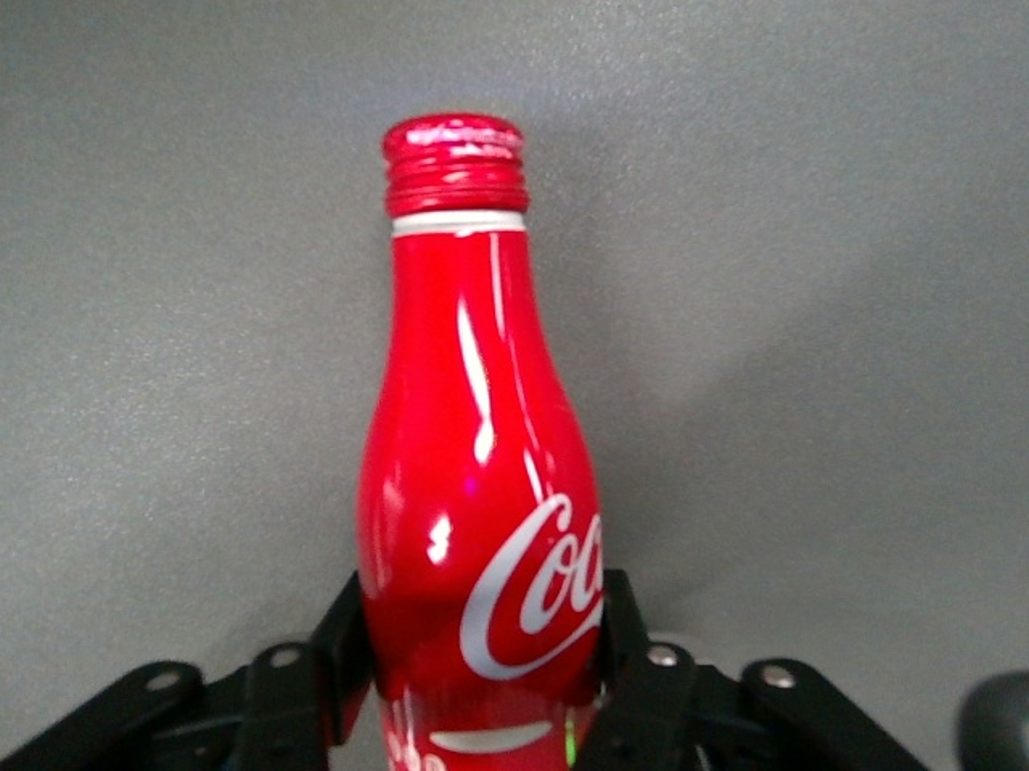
Side to side, the width of the red cap seen at x=452, y=159 is about 17 mm.
From the bottle seen at x=479, y=569 to the red cap seen at x=452, y=159 it is 72 mm.
The estimate for the length of the red cap seen at x=452, y=159 is 25 mm.
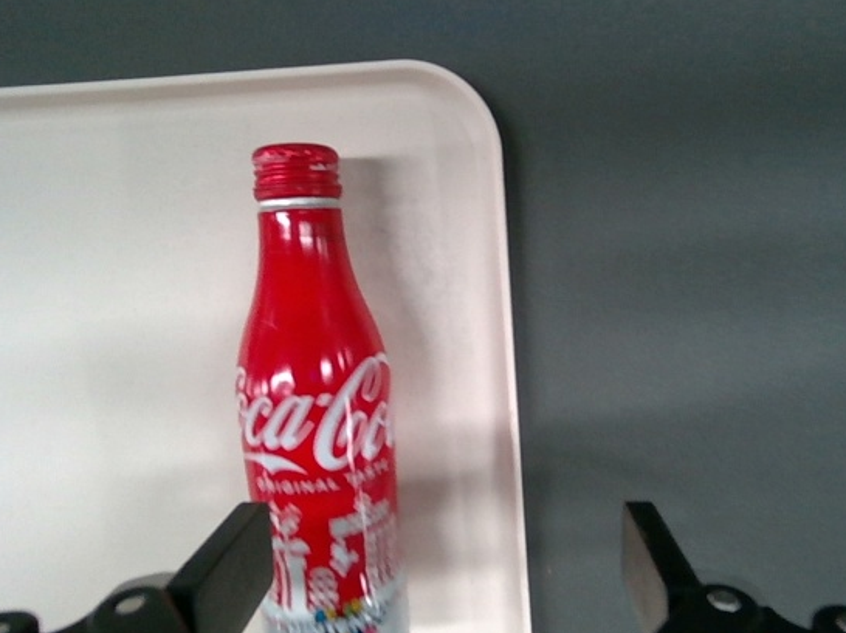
From the bottle seen at x=313, y=373 to the red cap seen at x=290, y=169 it is 65 mm.
